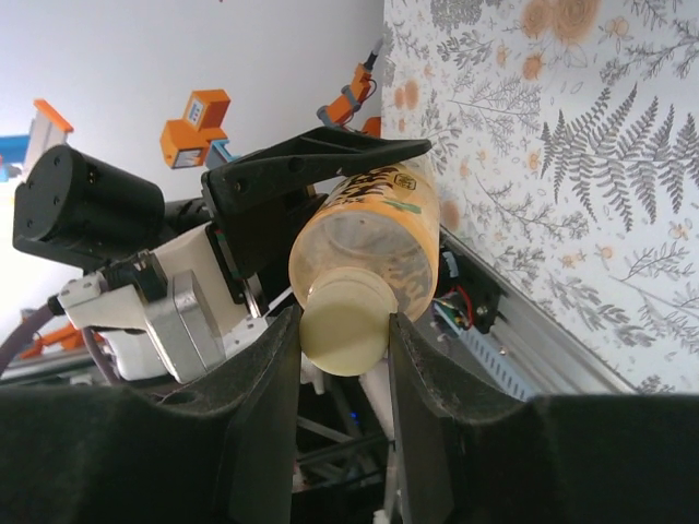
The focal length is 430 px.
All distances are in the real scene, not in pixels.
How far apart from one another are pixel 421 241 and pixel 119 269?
13.1 cm

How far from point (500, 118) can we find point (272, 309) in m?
0.31

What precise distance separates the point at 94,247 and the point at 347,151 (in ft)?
0.52

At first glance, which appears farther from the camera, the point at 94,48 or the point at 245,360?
the point at 94,48

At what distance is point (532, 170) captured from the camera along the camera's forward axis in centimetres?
39.8

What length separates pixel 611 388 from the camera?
1.173 feet

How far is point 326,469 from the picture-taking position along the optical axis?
10.539 ft

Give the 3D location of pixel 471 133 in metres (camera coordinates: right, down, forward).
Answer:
(0.134, -0.141, 0.478)

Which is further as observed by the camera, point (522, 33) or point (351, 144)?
point (522, 33)

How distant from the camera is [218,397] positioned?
71 mm

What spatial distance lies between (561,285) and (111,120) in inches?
24.95

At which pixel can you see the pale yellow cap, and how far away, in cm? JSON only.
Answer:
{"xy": [348, 334], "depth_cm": 14.1}

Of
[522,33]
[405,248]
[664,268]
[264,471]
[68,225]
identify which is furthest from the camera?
[522,33]

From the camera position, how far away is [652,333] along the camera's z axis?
0.31m

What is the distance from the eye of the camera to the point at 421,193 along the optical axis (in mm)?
217

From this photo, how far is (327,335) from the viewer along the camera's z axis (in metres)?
0.14

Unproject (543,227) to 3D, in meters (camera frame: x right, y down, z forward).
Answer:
(0.179, -0.030, 0.399)

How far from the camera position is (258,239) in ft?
0.80
